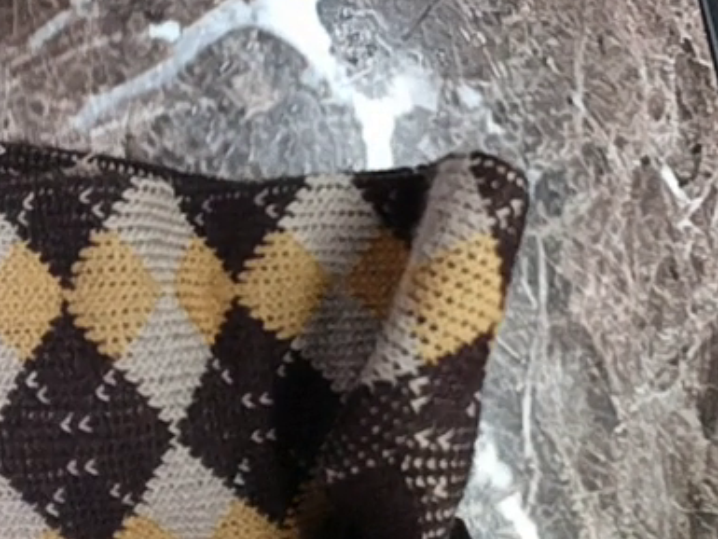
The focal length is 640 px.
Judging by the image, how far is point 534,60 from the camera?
0.125 meters

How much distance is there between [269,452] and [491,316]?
0.130ft

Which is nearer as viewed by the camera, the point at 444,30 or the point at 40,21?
the point at 40,21

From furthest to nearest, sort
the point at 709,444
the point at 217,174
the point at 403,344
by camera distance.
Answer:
the point at 709,444 → the point at 217,174 → the point at 403,344

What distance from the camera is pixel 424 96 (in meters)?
0.115

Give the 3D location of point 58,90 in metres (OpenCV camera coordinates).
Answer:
(-0.049, -0.028, 0.094)

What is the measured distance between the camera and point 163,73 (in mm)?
100

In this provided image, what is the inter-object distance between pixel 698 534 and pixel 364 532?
0.104m

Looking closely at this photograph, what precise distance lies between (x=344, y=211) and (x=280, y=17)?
0.130ft

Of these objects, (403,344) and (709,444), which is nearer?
(403,344)

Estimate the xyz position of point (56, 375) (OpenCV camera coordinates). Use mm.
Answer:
(-41, 15, 81)

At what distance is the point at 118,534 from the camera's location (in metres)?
0.084

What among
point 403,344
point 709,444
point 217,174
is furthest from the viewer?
point 709,444

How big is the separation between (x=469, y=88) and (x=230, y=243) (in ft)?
0.187

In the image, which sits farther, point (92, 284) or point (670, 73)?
point (670, 73)

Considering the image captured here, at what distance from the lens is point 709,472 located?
0.453ft

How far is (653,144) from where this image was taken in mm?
135

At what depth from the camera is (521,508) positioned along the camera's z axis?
119 mm

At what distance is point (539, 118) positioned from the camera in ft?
0.407

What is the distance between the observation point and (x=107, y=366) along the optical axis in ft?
0.274

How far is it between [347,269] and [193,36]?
0.048 m

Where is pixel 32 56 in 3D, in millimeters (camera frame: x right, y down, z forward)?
(-54, -34, 92)
